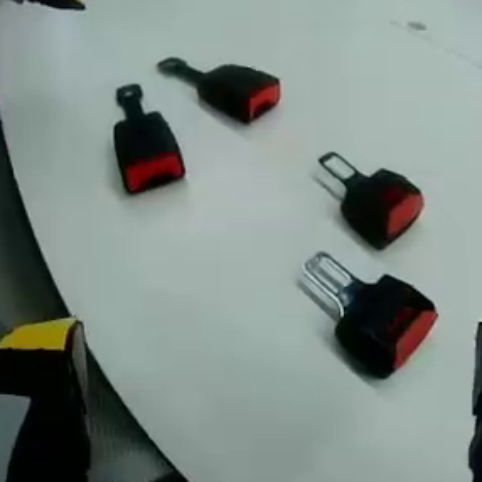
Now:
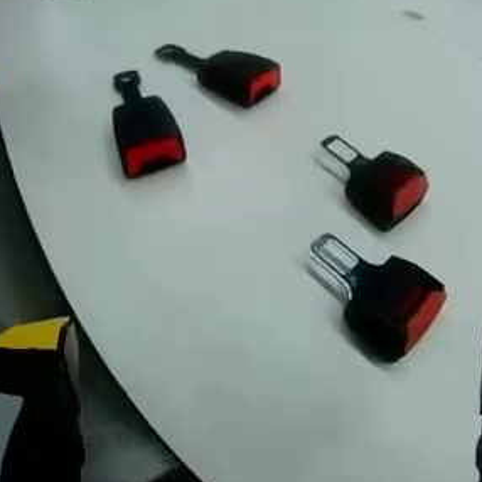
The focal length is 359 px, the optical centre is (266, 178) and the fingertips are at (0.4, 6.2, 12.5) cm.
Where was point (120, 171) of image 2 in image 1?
[121, 186]
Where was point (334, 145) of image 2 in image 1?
[331, 162]
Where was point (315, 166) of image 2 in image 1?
[313, 182]
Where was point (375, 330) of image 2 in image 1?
[366, 348]
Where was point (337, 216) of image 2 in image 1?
[333, 234]
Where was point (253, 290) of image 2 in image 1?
[248, 307]
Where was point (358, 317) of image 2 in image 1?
[349, 335]
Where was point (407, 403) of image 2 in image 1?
[395, 418]
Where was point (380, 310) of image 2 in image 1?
[370, 329]
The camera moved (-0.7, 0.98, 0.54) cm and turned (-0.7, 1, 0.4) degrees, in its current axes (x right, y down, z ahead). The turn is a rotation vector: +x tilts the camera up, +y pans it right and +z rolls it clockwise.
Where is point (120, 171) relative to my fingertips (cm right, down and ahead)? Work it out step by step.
Match in image 1: (121, 186)
Lens distortion: too large to triangulate
Depth by eye ~ 28.5 cm
Right of the camera ~ -12.3 cm
Down from the camera ~ -0.6 cm
From the fingertips = (right, down, depth) - fingertips = (-12.3, -0.6, 28.5) - (0.4, 6.2, 12.5) = (-12.7, -6.8, 16.0) cm
Between the fingers? no
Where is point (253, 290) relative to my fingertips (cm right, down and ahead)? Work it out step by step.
Match in image 1: (248, 307)
Lens distortion: too large to triangulate
Depth by eye ~ 22.2 cm
Right of the camera ~ -0.8 cm
Down from the camera ~ 7.2 cm
From the fingertips = (right, down, depth) - fingertips = (-0.8, 7.2, 22.2) - (0.4, 6.2, 12.5) = (-1.2, 1.0, 9.7) cm
Between the fingers? no
